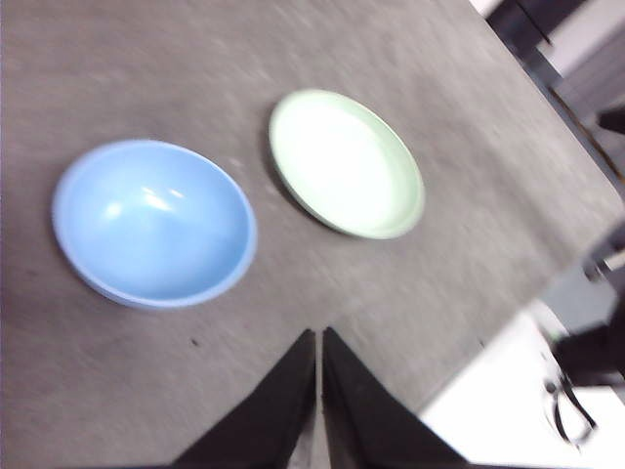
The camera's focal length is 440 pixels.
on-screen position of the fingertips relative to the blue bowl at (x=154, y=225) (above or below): Below
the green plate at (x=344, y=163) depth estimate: 52.5 cm
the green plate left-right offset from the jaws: Right: 2.8 cm
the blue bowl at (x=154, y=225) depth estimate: 36.6 cm
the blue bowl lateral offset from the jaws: Left: 13.7 cm
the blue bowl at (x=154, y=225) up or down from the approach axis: Down
